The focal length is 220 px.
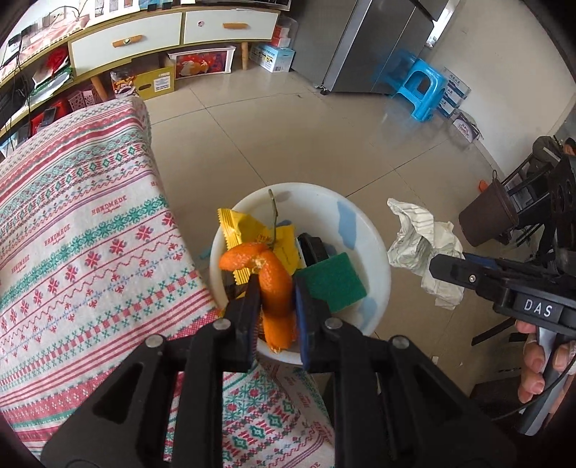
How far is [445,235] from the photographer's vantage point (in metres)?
0.128

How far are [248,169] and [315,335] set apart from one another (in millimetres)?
628

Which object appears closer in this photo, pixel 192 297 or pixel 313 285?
pixel 192 297

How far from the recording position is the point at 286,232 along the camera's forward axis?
0.788ft

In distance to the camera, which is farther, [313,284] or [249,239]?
[313,284]

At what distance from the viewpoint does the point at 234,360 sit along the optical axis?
61 mm

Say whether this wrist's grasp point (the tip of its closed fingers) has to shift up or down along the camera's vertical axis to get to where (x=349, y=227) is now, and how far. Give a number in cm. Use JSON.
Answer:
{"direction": "up", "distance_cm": 3.4}

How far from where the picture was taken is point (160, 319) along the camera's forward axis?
0.471 ft

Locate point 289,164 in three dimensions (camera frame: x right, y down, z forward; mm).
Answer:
(36, -202, 702)

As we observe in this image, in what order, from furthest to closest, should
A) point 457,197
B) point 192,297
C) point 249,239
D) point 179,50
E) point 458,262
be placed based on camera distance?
point 457,197
point 179,50
point 249,239
point 192,297
point 458,262

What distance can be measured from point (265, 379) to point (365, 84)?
1.456 meters

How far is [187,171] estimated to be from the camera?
1.965ft

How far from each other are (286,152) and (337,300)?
1.986ft

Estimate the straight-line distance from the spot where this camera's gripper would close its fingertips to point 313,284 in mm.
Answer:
107

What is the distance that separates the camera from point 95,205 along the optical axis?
165 mm

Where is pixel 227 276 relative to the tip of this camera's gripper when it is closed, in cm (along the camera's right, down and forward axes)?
(-4.5, 0.9, 5.9)

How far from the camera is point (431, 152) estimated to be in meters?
1.086

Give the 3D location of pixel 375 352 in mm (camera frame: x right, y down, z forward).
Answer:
(34, 44, 63)

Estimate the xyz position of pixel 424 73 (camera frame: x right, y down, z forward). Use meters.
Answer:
(1.110, -1.157, 1.095)

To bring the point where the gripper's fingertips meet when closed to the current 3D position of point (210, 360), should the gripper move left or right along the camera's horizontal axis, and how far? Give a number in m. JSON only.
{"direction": "left", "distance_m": 0.020}

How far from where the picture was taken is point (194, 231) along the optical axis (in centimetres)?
52.1

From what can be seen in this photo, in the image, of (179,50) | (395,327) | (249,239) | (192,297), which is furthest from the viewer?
(179,50)

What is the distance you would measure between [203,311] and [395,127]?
1.366m

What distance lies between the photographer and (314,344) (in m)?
0.066

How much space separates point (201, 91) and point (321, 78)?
0.626 m

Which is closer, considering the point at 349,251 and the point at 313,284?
the point at 313,284
